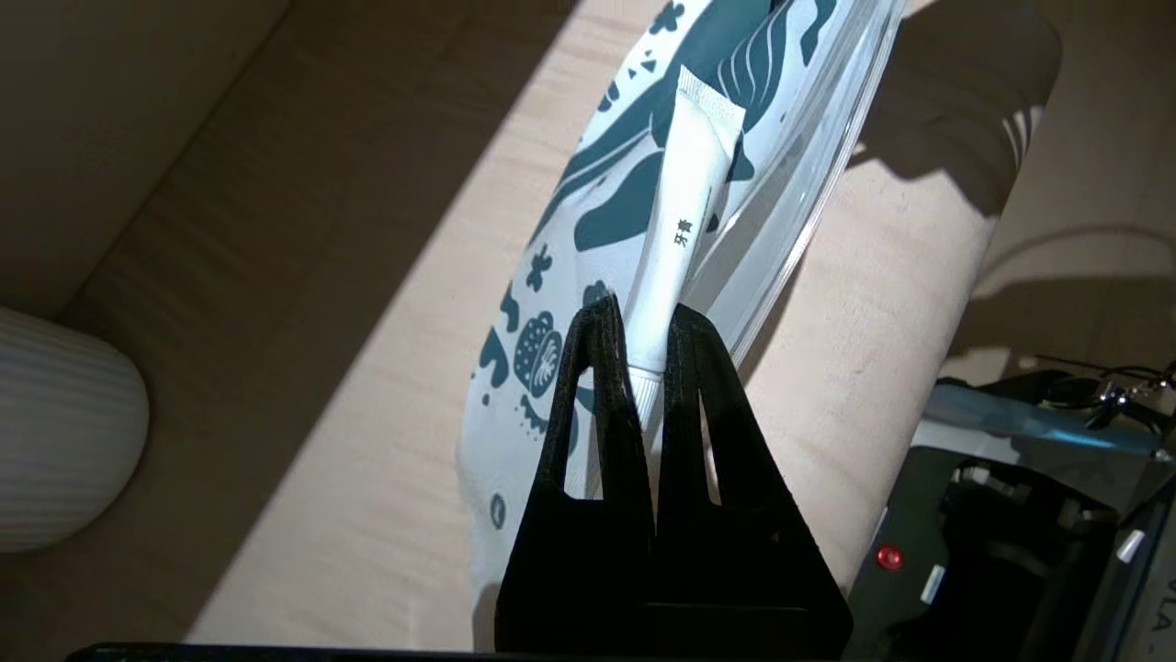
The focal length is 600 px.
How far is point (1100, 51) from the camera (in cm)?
103.6
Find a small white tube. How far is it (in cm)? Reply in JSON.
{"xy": [684, 230], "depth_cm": 11.6}
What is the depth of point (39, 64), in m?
0.232
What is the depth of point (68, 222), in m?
0.265
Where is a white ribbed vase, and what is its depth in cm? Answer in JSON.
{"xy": [54, 431], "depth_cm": 21.5}
